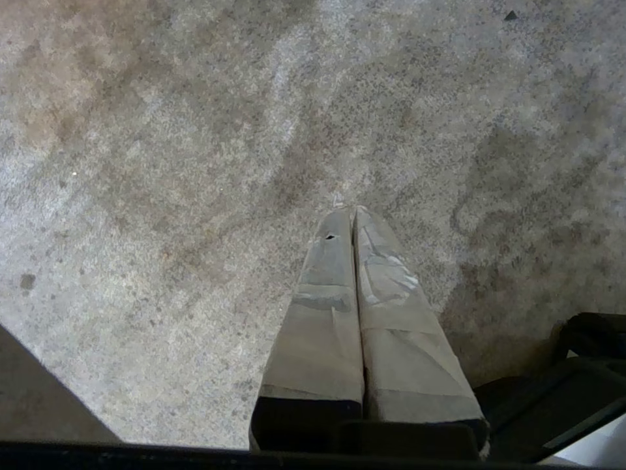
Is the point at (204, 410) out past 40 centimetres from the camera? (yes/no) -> yes
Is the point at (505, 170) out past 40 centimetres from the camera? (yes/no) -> yes
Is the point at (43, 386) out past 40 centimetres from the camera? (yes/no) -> yes
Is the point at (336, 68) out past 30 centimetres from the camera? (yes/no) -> yes
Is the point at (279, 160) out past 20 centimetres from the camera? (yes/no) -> yes
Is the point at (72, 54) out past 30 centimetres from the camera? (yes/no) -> yes
